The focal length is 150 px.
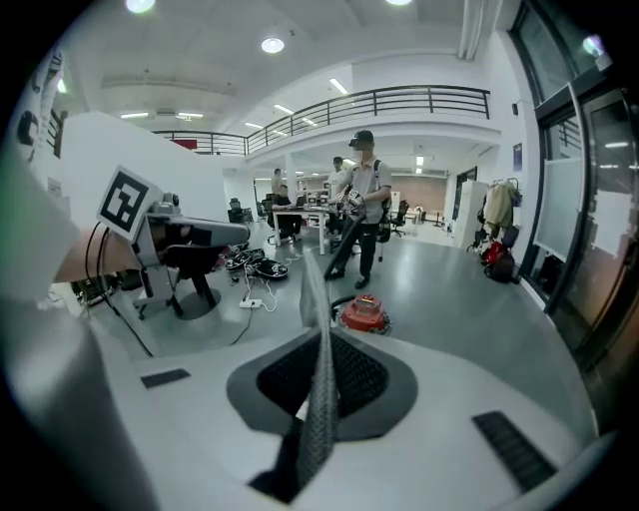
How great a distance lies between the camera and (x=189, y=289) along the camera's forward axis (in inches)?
64.72

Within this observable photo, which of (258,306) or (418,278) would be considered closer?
(258,306)

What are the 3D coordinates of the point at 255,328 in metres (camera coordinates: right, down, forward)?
(-0.618, 0.669, 1.185)

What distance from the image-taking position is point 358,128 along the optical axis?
3.055 m

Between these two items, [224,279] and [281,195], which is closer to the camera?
[224,279]

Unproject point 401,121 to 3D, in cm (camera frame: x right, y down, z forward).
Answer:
(171.2, -294.6, 247.4)

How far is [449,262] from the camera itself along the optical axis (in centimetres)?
224.8

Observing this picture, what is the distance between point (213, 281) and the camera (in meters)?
1.895

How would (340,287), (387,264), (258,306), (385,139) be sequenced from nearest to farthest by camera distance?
(258,306), (340,287), (387,264), (385,139)

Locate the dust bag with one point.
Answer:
(324, 343)

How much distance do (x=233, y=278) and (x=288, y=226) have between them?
178.2 cm

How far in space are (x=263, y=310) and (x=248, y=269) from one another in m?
0.854

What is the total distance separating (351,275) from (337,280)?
227 mm

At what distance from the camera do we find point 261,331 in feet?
3.798

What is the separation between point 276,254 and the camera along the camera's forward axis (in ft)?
9.362

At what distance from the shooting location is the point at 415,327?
1.121 m

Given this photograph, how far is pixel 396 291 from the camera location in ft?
5.333

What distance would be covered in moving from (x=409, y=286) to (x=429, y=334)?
0.744 m
